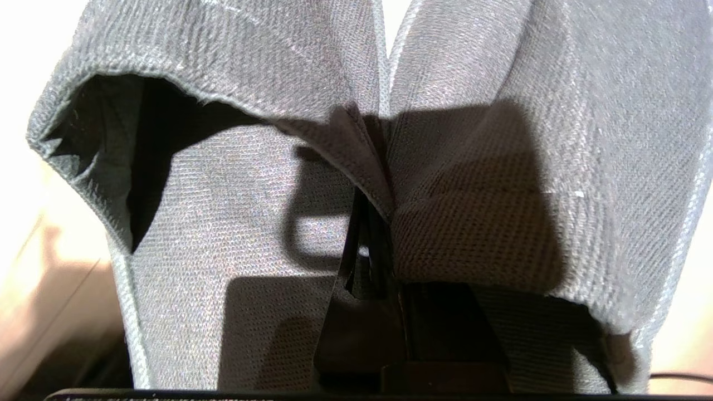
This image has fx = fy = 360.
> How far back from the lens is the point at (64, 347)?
51.6 centimeters
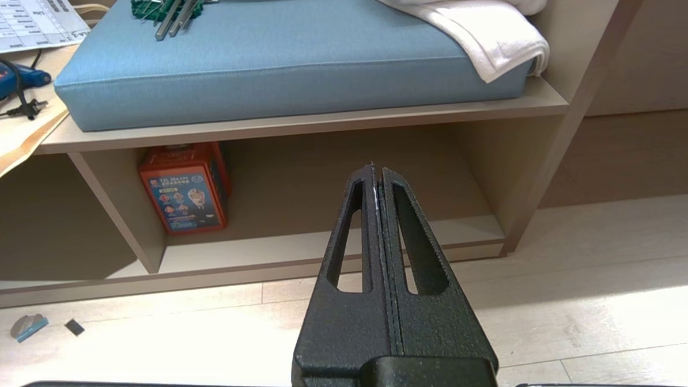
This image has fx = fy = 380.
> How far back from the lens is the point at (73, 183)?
97.3 centimeters
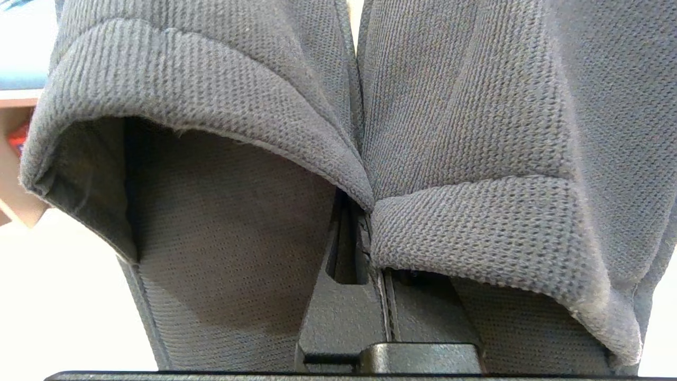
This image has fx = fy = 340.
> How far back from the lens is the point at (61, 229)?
81.7 centimeters
